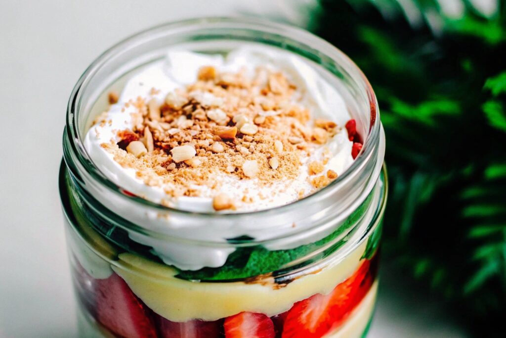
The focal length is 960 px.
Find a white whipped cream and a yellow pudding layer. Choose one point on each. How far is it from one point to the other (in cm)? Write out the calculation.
White whipped cream: pixel (277, 192), depth ≈ 23.4 cm
Yellow pudding layer: pixel (223, 294), depth ≈ 22.6 cm
Difference in the image plane ≈ 2.7 cm
Depth difference = 23.4 - 22.6 = 0.8 cm
Total distance = √(difference in the image plane² + depth difference²) = √(2.7² + 0.8²) = 2.8 cm
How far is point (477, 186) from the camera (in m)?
0.290
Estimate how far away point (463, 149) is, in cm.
30.0
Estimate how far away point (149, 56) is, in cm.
29.0
